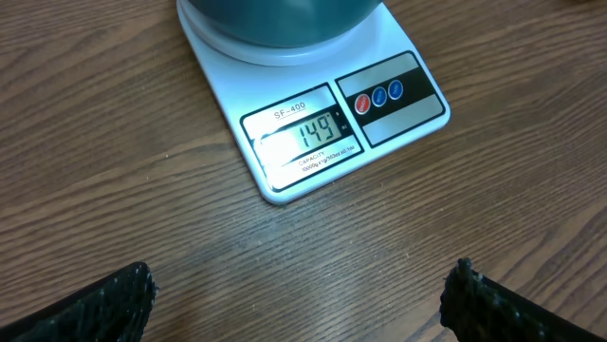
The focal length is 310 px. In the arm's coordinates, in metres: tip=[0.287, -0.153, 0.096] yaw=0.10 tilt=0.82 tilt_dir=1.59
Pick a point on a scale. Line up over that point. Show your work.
Scale: at (329, 103)
Going straight down, the gripper lands at: (288, 283)
Offset right in the image ≈ 0.025 m
Offset up in the image ≈ 0.118 m
Image right, in the arm's axes = (cos(yaw), sin(yaw)) = (cos(0.10), sin(0.10)) = (0.995, 0.100)
Image up, in the arm's axes = (-sin(yaw), cos(yaw)) = (-0.100, 0.995)
Move = offset right × image right + offset up × image up = 0.025 × (0.995, 0.100) + 0.118 × (-0.100, 0.995) = (0.013, 0.120) m
Target = tip + move = (0.287, -0.153) + (0.013, 0.120) = (0.300, -0.033) m
Distance to move = √(0.013² + 0.120²) = 0.121 m
Lined up before moving (within 0.02 m)? 0.121 ≥ 0.02, so no
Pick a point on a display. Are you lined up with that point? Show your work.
Display: at (302, 137)
Going straight down, the gripper lands at: (288, 283)
Offset right in the image ≈ 0.006 m
Offset up in the image ≈ 0.092 m
Image right, in the arm's axes = (cos(yaw), sin(yaw)) = (cos(0.10), sin(0.10)) = (0.995, 0.100)
Image up, in the arm's axes = (-sin(yaw), cos(yaw)) = (-0.100, 0.995)
Move = offset right × image right + offset up × image up = 0.006 × (0.995, 0.100) + 0.092 × (-0.100, 0.995) = (-0.003, 0.092) m
Target = tip + move = (0.287, -0.153) + (-0.003, 0.092) = (0.284, -0.061) m
Distance to move = √((-0.003)² + 0.092²) = 0.092 m
Lined up (within 0.02 m)? 0.092 ≥ 0.02, so no
